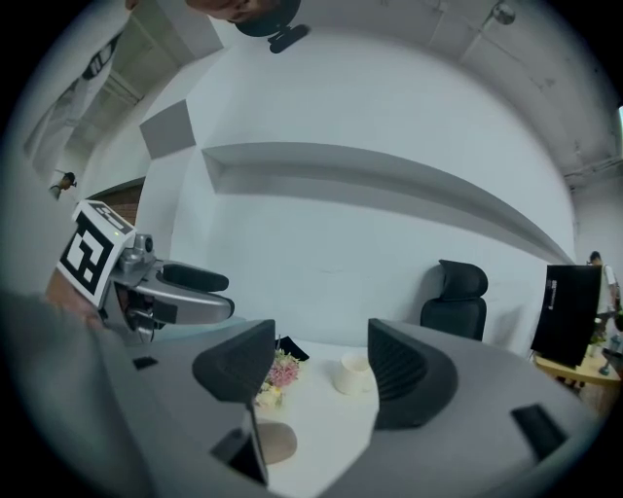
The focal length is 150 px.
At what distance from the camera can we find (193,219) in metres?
0.508

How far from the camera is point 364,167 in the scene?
0.537 metres

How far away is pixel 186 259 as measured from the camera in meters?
0.495

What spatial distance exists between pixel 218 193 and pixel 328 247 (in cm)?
58.2

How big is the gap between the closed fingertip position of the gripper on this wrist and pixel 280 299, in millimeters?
524

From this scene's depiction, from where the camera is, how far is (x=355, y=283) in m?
0.578

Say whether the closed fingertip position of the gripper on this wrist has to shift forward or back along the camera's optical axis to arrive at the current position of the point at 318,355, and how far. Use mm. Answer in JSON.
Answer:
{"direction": "forward", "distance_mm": 343}

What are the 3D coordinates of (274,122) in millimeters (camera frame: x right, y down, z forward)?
(-150, -459, 439)

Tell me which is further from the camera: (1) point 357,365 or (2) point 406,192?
(2) point 406,192

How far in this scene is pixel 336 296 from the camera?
22.74 inches

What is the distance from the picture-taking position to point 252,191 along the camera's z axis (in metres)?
0.603

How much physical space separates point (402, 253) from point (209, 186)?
3.003 feet

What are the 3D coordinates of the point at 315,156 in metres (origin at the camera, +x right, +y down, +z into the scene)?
(0.002, -0.342, 0.507)

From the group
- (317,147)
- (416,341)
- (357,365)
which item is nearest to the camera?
(416,341)

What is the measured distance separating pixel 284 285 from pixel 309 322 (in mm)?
188

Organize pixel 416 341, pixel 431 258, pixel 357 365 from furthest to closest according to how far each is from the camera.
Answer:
pixel 431 258 > pixel 357 365 > pixel 416 341

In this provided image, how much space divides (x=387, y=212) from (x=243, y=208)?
0.625 metres

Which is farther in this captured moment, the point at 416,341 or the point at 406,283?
the point at 406,283

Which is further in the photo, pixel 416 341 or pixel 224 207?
pixel 224 207

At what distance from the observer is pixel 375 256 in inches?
22.77

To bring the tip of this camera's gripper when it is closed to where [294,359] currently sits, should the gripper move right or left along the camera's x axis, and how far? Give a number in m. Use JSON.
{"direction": "left", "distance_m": 0.044}

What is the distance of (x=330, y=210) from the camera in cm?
58.8

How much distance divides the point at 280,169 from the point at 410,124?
573 mm

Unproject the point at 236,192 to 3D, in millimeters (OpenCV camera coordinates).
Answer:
(-365, -249, 607)

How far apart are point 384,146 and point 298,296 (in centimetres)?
64.7

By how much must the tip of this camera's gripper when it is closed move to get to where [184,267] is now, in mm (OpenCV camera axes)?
(-175, -22, 57)

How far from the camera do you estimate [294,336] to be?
0.573 meters
